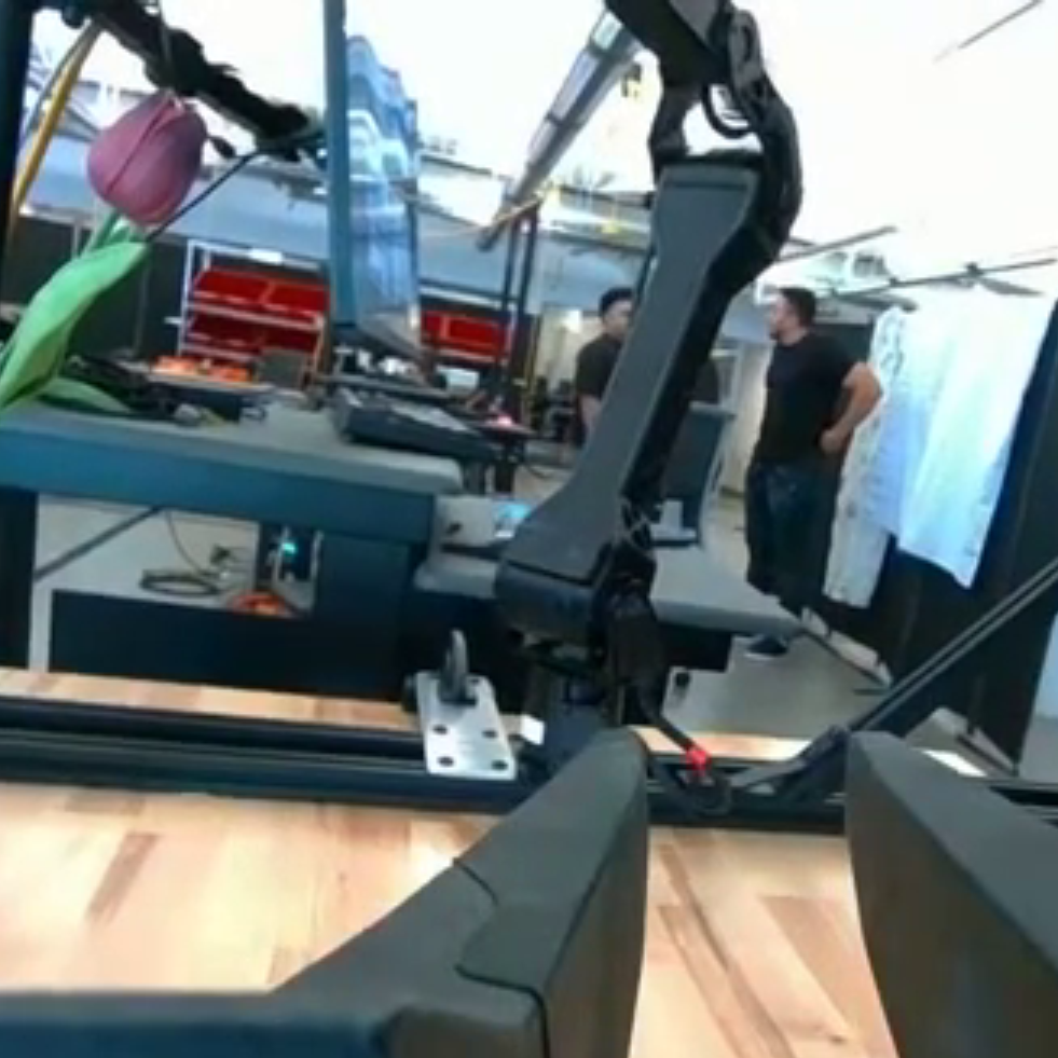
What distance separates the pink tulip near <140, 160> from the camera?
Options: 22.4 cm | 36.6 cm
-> 36.6 cm
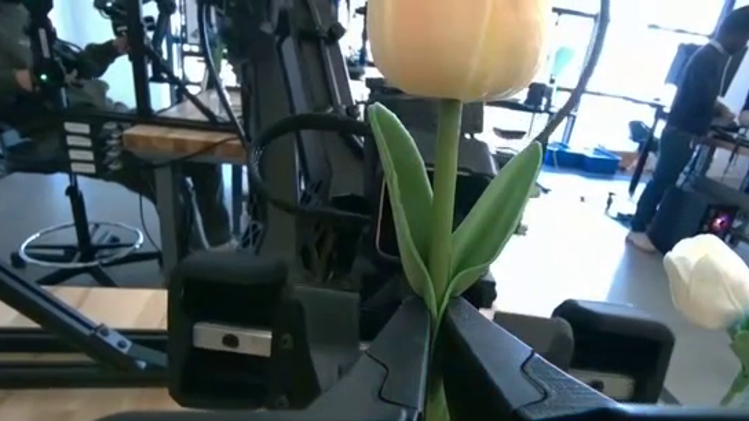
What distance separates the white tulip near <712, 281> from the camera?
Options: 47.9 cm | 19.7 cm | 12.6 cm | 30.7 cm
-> 19.7 cm
